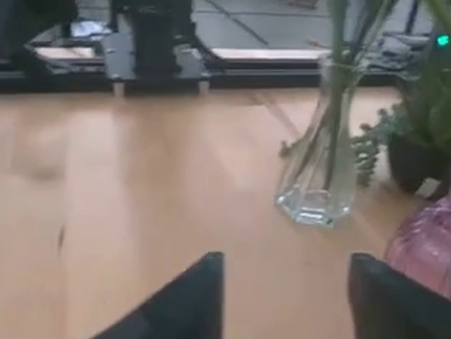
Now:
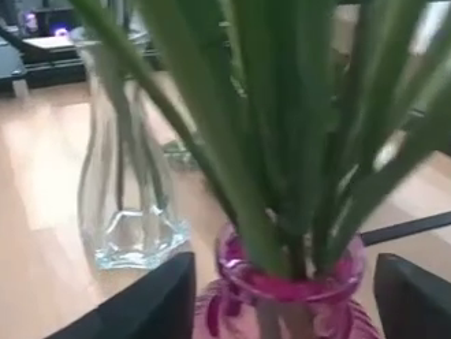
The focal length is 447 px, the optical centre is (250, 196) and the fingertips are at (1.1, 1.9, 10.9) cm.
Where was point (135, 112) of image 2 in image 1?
[343, 117]
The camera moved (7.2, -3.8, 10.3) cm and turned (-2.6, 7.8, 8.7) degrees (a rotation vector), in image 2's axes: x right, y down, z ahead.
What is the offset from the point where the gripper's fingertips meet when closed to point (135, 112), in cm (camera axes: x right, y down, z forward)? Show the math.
In image 1: (343, 117)
Lens distortion: small
With the camera's turn undone = (343, 117) rotated by (2.6, -7.8, -8.7) degrees = (267, 89)
Parallax in x = 267 − 135 = 132 px
Pixels from centre = 267 − 250 = 17 px
Depth = (focal length × move right − pixels from centre × move ahead) ÷ parallax = (447 × 7.2 − 17 × 10.3) ÷ 132 = (3218.4 − 175.1) ÷ 132 = 3043.3 ÷ 132 = 23.1 cm
Right of the camera = (x − centre x) × depth ÷ focal length = (135 − 250) × 23.1 ÷ 447 = -5.9 cm
Down from the camera = (y − centre y) × depth ÷ focal length = (112 − 196) × 23.1 ÷ 447 = -4.3 cm
Offset = (right, down, depth) − fingertips = (-5.9, -4.3, 23.1) − (1.1, 1.9, 10.9) = (-7.0, -6.2, 12.2) cm
If I closed now, would that point be between the fingertips? no
